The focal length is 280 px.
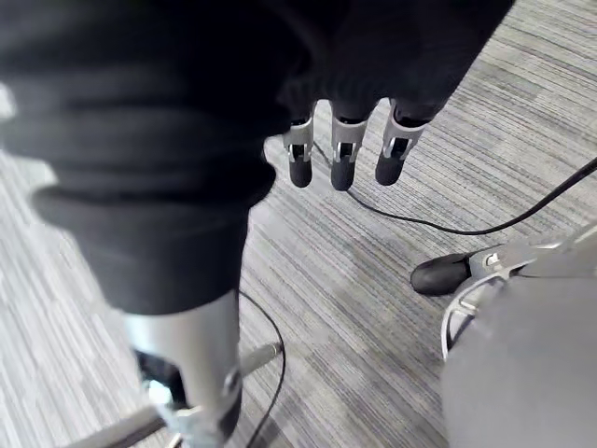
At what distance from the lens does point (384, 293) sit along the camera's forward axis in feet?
1.789

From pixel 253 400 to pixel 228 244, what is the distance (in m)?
0.681

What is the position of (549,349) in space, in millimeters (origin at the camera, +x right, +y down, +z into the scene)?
(140, 62, 151)

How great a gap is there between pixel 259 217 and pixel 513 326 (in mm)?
540

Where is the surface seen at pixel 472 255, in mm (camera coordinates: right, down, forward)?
(305, 35, 474)

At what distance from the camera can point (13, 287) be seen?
920 mm

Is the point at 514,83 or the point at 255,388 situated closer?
the point at 514,83

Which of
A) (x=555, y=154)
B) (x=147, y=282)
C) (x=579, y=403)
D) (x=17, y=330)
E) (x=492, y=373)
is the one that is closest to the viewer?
(x=147, y=282)

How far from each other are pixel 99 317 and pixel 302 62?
92.2cm

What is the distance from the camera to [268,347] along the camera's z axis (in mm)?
575

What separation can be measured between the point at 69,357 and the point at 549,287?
106.0 centimetres

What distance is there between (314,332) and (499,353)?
0.429m

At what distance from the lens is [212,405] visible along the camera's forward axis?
0.073m

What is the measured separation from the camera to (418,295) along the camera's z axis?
0.523 metres

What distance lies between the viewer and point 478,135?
1.671ft

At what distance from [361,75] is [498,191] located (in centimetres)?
53.9

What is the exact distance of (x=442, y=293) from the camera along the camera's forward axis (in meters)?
0.498

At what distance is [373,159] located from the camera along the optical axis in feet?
1.913

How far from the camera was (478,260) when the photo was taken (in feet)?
1.407

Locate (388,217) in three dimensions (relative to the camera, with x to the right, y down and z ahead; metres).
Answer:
(0.193, -0.035, 0.558)

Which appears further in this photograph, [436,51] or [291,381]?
[291,381]

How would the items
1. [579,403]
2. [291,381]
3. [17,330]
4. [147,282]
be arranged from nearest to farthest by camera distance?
1. [147,282]
2. [579,403]
3. [291,381]
4. [17,330]

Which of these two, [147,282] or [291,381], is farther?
[291,381]
